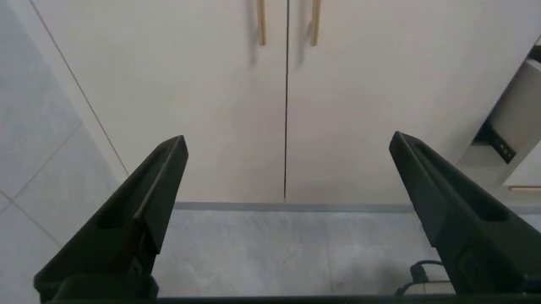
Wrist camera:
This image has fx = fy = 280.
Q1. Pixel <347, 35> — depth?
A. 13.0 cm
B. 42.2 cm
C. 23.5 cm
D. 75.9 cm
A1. B.

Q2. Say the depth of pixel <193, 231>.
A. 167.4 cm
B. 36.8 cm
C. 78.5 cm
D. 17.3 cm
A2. C.

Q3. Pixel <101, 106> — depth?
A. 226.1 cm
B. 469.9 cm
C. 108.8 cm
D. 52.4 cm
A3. D.

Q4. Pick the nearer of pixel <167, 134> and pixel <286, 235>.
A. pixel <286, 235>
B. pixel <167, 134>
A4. B.

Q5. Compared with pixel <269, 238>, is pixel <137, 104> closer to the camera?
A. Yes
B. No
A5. A.

